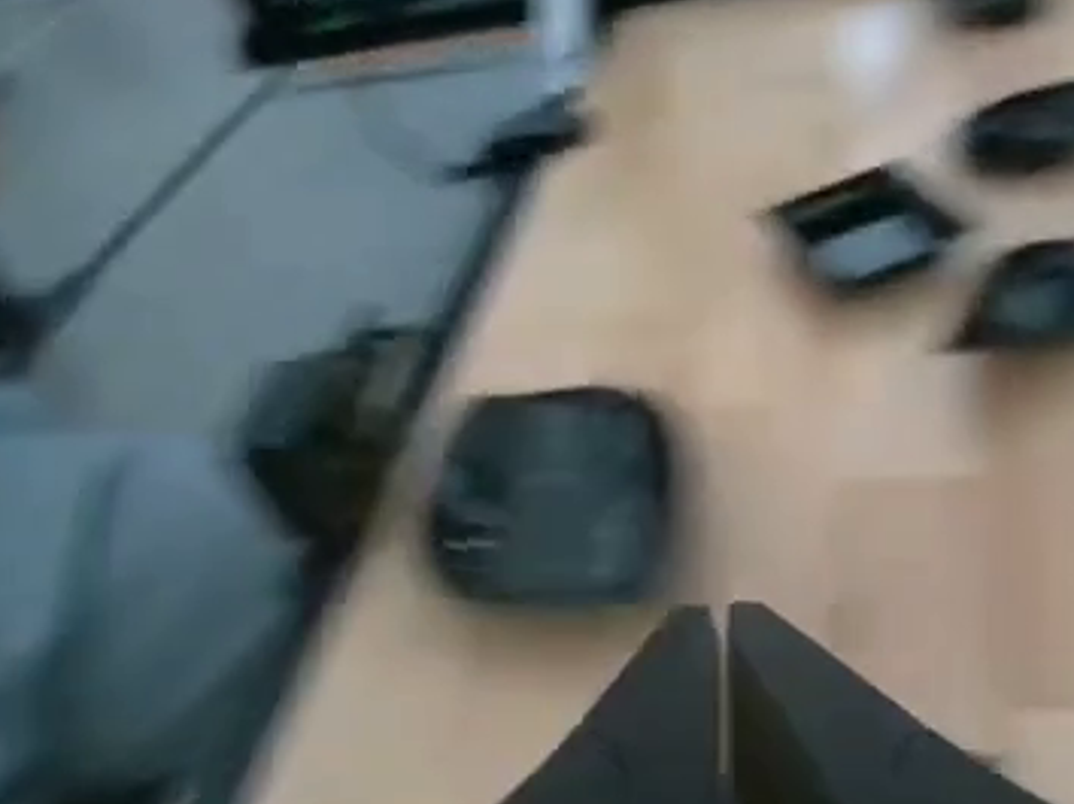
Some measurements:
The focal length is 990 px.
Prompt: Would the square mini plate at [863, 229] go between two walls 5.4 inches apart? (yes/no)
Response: yes

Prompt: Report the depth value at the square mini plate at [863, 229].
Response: 15.0 inches

